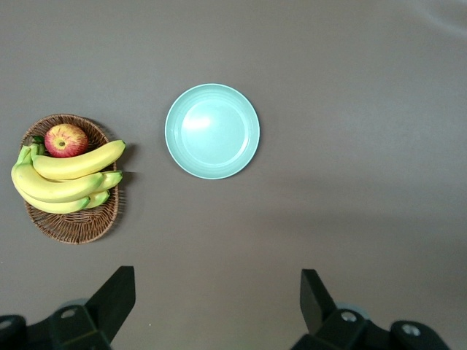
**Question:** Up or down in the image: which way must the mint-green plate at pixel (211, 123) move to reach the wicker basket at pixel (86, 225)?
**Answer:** down

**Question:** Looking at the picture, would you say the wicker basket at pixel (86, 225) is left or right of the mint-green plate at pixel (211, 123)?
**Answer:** left

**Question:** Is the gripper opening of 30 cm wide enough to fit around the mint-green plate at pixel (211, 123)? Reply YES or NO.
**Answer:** YES

